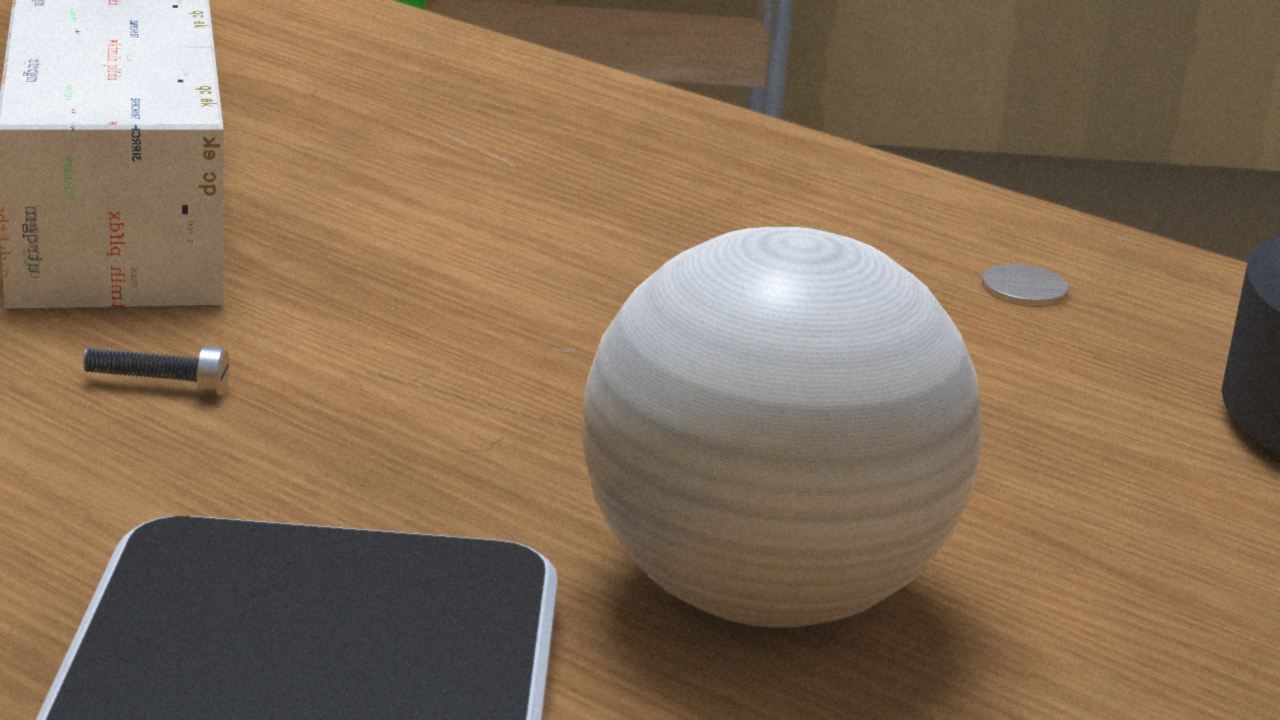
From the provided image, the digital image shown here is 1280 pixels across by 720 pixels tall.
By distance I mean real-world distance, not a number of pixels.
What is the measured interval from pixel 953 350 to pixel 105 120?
0.620 ft

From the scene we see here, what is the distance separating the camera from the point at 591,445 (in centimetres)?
36.4

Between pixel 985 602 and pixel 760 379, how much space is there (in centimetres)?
7.5

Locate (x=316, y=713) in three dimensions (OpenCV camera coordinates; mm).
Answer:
(-47, 52, 334)

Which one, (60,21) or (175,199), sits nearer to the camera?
(175,199)

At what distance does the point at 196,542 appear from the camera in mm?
374

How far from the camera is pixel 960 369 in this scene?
358mm

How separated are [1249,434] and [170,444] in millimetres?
208

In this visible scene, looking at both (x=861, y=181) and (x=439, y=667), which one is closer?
(x=439, y=667)

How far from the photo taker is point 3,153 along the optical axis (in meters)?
0.451

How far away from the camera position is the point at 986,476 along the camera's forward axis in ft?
1.420

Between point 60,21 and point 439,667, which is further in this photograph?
point 60,21

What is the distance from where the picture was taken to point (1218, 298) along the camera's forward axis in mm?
518

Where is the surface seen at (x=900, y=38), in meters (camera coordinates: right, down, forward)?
(0.309, -0.381, 2.709)

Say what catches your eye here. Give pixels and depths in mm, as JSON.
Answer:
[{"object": "ball", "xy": [782, 426], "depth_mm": 341}]

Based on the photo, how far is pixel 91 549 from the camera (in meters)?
0.386

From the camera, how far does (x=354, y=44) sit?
0.635 meters
